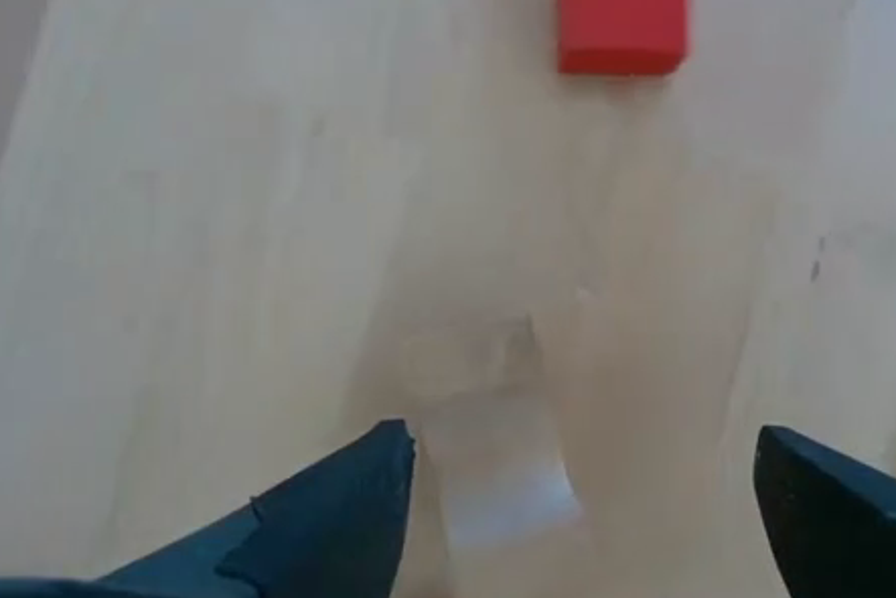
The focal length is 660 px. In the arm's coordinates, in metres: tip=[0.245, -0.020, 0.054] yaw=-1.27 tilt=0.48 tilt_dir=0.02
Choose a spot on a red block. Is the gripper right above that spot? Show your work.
Red block: pixel (623, 13)
Where the gripper would land: (533, 448)
Offset right in the image ~ 0.021 m
Offset up in the image ~ 0.107 m
Image right, in the arm's axes = (cos(yaw), sin(yaw)) = (cos(-1.27), sin(-1.27)) = (0.296, -0.955)
Image up, in the arm's axes = (-sin(yaw), cos(yaw)) = (0.955, 0.296)
Move = offset right * image right + offset up * image up = 0.021 * (0.296, -0.955) + 0.107 * (0.955, 0.296) = (0.108, 0.012) m
Goal = tip + move = (0.245, -0.020) + (0.108, 0.012) = (0.353, -0.008) m
Distance to move = sqrt(0.108**2 + 0.012**2) = 0.109 m
Lined up (within 0.02 m)? 0.109 >= 0.02, so no
